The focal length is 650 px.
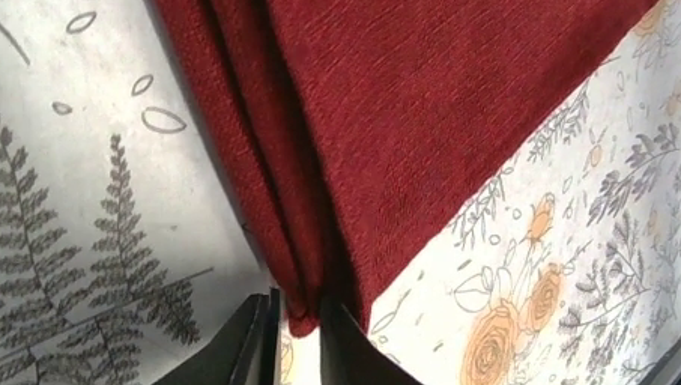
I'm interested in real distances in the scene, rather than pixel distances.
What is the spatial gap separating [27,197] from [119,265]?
0.023m

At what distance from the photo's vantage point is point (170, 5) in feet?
0.381

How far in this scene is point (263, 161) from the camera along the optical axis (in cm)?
13.9

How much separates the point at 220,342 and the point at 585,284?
23.6 cm

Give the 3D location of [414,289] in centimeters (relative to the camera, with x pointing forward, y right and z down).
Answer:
(19.7, 2.2, 3.0)

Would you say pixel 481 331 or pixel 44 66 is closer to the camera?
pixel 44 66

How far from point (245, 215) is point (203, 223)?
1.0 cm

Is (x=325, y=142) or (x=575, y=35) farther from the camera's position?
(x=575, y=35)

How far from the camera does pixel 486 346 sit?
0.241 meters

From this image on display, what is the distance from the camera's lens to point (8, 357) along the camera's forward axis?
0.108m

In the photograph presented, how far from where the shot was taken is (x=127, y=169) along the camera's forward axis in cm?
11.9

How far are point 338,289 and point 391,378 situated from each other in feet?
0.223

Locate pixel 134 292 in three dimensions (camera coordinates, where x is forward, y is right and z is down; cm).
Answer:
(12.5, -4.1, 2.0)

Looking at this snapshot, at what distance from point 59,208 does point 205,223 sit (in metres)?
0.032

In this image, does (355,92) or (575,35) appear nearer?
(355,92)

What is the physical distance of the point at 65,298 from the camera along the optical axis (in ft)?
0.374

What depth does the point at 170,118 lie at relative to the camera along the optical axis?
0.405 ft

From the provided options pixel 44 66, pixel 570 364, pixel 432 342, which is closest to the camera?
pixel 44 66

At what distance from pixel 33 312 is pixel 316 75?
7.4 cm

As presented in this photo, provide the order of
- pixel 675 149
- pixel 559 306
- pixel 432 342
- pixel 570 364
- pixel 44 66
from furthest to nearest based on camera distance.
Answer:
pixel 675 149 → pixel 570 364 → pixel 559 306 → pixel 432 342 → pixel 44 66

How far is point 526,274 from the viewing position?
0.833 ft

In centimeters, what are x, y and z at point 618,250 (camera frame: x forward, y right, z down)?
(32.4, 13.6, 2.9)

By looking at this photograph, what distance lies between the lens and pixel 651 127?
1.058ft
